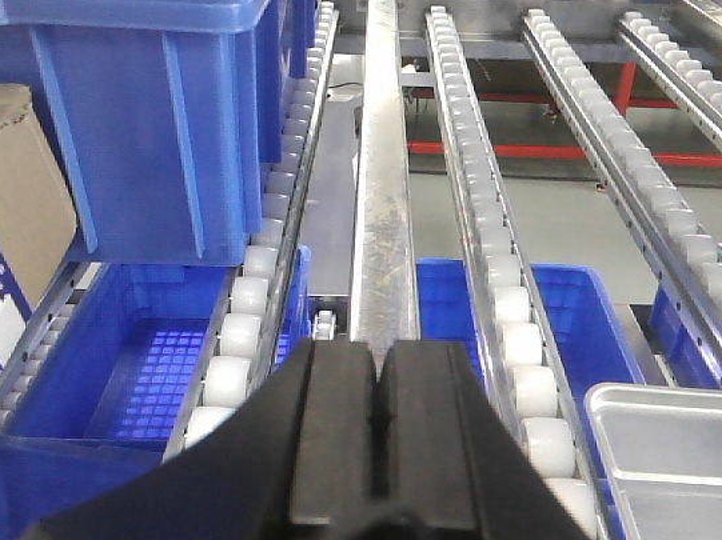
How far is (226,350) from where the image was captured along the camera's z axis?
405mm

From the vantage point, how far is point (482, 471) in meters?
0.082

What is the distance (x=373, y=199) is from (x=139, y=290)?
0.669 meters

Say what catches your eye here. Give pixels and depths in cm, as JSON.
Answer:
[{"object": "steel rail", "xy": [385, 192], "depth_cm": 51.5}]

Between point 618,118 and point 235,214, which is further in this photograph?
point 618,118

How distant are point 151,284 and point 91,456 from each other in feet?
1.283

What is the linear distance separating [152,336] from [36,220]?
2.457 ft

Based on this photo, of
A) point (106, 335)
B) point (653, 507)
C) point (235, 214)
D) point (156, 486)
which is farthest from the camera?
point (106, 335)

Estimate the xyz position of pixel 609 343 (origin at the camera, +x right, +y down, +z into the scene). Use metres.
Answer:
(0.402, 0.118, 1.065)

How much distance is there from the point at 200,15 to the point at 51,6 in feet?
0.233

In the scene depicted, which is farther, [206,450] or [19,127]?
[19,127]

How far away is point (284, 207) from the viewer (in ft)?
1.635

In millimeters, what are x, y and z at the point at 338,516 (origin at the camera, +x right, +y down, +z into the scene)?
(-3, 29, 78)

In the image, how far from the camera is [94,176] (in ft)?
1.184

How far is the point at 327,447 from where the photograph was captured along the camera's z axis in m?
0.090

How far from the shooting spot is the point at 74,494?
28.66 inches

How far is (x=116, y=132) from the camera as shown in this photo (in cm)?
34.5

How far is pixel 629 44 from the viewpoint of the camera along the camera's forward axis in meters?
0.969
